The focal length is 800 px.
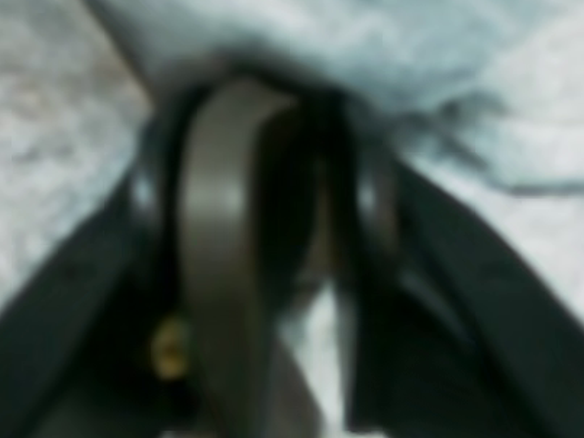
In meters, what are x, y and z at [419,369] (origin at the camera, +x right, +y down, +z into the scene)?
(0.013, 0.016, 0.084)

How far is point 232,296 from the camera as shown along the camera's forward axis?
0.272 feet

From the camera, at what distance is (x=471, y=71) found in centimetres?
10.5

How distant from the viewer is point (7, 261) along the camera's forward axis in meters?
0.108

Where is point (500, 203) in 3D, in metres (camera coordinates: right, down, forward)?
(0.030, -0.002, 0.114)

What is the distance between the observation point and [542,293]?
7.8 centimetres

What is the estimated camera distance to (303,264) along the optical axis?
103mm

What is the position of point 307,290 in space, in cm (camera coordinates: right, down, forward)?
(0.2, 0.9, 10.5)

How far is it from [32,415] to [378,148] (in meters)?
0.047

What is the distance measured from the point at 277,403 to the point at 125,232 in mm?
36

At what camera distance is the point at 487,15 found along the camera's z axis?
4.03 inches

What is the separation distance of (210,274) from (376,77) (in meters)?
0.036

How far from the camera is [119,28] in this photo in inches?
4.16

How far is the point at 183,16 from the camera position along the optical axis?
103 millimetres

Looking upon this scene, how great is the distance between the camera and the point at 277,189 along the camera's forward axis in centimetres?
9.2
